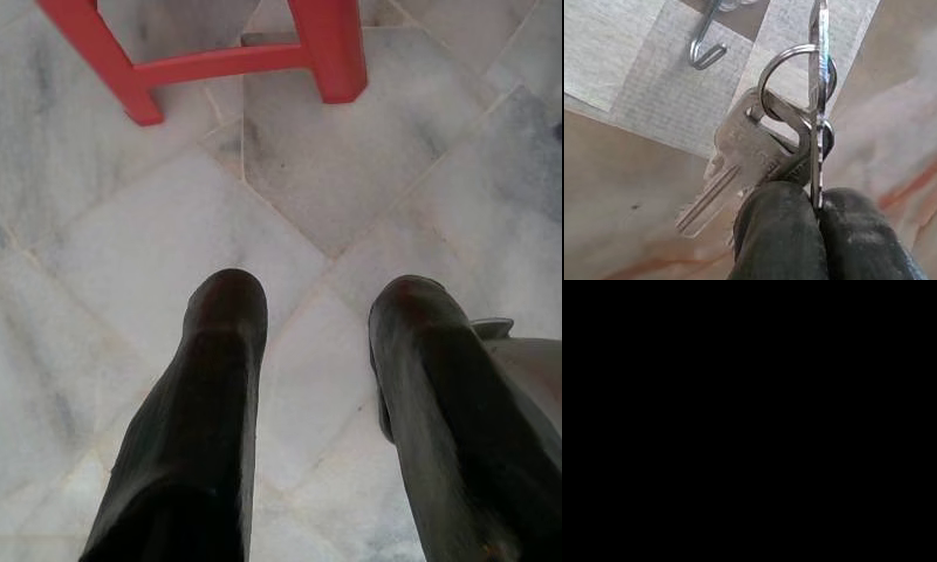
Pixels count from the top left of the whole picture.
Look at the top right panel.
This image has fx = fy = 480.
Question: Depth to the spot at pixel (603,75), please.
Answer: It's 11.4 cm away.

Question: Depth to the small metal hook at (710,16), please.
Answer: It's 11.9 cm away.

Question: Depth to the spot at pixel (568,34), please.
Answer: It's 10.7 cm away.

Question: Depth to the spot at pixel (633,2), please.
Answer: It's 11.1 cm away.

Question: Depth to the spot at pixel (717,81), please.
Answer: It's 12.5 cm away.

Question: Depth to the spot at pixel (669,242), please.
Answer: It's 13.8 cm away.

